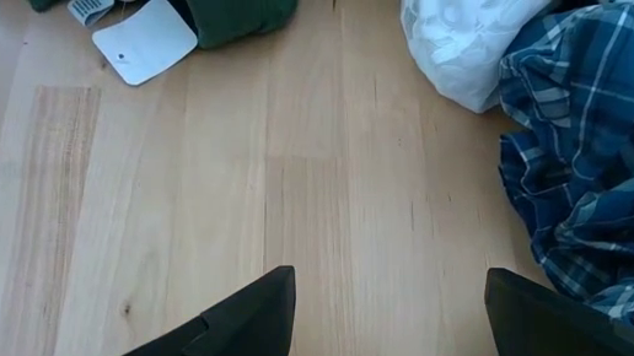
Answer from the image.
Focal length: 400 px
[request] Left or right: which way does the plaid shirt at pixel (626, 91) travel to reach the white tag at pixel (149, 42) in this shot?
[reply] left
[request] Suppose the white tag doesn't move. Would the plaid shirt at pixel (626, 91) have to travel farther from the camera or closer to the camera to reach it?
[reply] farther
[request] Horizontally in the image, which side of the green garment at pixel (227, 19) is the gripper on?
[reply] right
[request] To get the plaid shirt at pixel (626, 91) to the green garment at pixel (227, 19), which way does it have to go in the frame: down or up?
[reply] up
